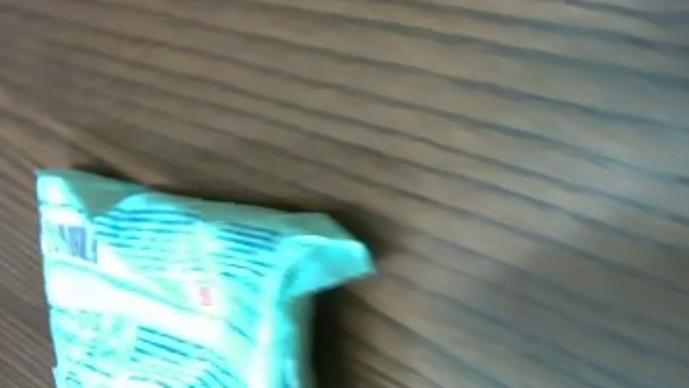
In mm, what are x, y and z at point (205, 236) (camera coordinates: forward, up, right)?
(175, -11, -35)

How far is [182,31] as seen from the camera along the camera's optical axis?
199mm

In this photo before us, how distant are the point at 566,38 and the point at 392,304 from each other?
7.8cm

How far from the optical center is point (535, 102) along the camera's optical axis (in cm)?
14.7

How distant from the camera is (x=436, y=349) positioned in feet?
0.553

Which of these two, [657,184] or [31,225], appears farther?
[31,225]

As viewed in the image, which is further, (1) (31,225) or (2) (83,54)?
(1) (31,225)

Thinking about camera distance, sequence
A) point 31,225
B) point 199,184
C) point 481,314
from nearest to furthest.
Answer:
point 481,314
point 199,184
point 31,225

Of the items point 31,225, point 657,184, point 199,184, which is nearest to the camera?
point 657,184

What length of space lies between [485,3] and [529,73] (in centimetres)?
1.8

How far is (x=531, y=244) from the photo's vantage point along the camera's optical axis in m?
0.151

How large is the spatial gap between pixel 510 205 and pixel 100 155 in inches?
5.41

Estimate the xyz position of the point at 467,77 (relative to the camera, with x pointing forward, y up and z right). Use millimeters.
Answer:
(155, 27, 29)

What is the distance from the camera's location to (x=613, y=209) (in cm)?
14.0

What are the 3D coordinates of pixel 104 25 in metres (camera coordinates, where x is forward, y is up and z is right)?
(0.216, 0.050, -0.071)

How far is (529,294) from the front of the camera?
0.153m

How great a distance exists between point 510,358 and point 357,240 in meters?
0.050

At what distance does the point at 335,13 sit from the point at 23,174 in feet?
0.454

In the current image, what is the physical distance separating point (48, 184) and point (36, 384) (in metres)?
0.098

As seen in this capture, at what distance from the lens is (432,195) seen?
0.163 metres

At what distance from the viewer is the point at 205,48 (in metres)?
0.196

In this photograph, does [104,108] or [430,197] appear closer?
[430,197]

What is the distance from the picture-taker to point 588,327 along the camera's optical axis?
146 mm
